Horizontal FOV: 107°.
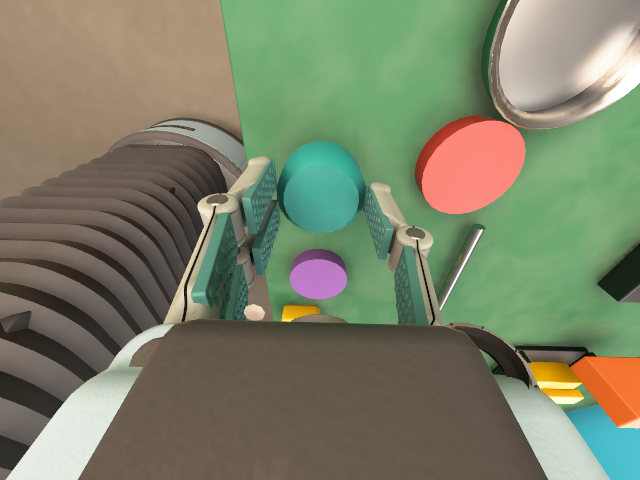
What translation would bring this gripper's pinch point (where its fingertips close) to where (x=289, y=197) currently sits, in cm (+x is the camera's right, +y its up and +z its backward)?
(-1.8, 0.8, -0.6)

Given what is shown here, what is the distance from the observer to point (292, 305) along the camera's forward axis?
0.293 metres

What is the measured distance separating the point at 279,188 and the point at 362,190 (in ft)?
0.158

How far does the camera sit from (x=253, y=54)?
148 millimetres

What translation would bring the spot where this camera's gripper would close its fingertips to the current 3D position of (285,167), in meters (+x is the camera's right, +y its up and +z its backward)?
(-0.020, 0.024, -0.002)

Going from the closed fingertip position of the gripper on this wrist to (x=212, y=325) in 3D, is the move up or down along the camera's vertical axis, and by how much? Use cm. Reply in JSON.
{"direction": "down", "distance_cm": 2.5}

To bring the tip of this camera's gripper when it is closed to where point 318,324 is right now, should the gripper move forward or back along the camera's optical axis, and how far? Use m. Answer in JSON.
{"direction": "back", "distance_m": 0.108}

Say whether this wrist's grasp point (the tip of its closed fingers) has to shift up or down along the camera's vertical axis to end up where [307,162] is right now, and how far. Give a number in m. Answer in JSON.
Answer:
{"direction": "up", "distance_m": 0.024}

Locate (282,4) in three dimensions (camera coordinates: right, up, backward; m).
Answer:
(-0.021, 0.133, -0.135)

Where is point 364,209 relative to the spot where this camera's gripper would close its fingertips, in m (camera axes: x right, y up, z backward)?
(0.027, 0.002, -0.015)

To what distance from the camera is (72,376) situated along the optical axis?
0.277 meters

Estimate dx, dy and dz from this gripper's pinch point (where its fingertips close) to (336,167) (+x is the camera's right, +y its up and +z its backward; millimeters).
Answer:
(8, 22, 5)

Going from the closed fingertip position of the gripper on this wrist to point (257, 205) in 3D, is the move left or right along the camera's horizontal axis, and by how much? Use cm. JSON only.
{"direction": "left", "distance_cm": 2.8}

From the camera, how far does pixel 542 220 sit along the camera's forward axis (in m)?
0.220

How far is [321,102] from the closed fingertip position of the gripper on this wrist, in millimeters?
84

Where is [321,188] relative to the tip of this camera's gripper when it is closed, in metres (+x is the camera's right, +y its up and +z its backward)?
(0.000, 0.012, -0.002)

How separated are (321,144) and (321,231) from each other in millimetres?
52

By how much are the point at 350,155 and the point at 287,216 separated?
5.3cm

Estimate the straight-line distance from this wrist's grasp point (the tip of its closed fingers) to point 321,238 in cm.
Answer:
10.4

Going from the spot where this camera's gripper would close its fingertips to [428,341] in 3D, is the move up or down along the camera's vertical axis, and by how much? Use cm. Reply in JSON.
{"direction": "down", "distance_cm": 2.6}
